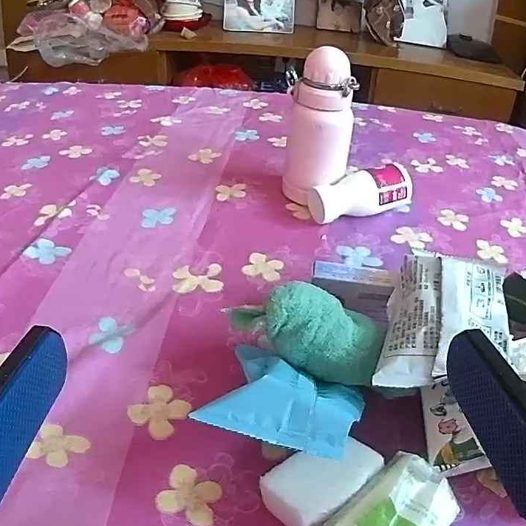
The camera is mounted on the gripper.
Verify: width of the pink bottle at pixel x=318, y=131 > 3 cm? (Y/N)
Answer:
Y
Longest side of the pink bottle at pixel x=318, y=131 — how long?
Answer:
14.6 cm
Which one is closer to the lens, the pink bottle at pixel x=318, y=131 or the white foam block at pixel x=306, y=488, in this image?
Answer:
the white foam block
